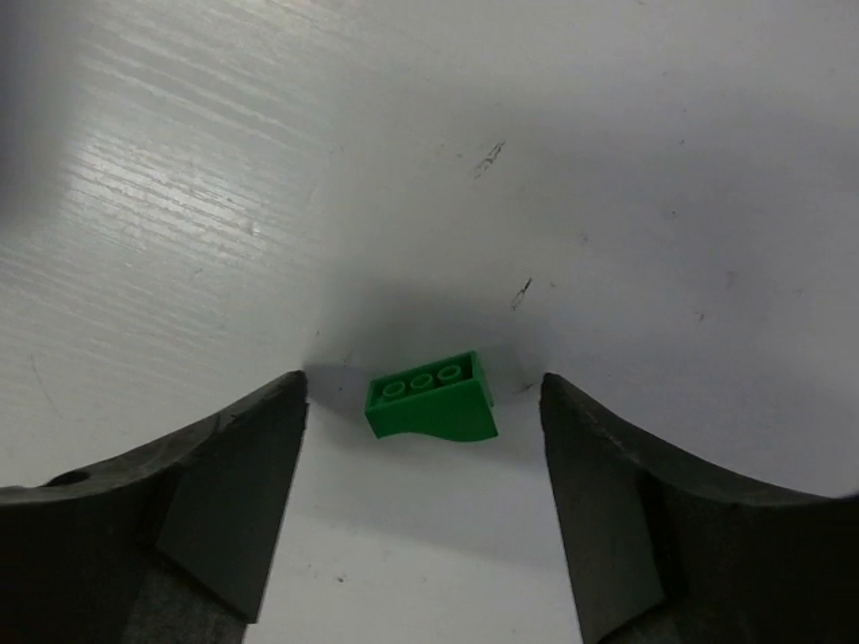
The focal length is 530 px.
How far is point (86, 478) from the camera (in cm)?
7.6
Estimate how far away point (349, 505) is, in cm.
17.3
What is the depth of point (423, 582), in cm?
18.7
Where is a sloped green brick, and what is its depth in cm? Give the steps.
Location: (430, 407)
Edges: (370, 425), (488, 392)
Apparent span = √((488 − 370)² + (425 − 392)²) = 123 px
True span ≈ 3.3 cm
Depth = focal length × true span / apparent span = 530 × 3.3 / 123 = 14.2 cm
